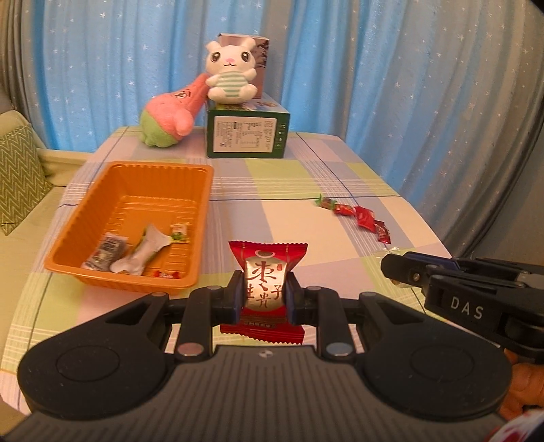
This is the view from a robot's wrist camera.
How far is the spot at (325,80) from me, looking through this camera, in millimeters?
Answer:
844 mm
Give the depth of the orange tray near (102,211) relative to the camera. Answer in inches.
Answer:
15.1 in
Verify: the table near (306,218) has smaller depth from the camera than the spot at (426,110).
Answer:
yes
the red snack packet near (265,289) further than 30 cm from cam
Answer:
no
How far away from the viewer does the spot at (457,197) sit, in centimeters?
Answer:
99.3 cm
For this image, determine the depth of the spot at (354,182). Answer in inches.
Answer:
25.0 in
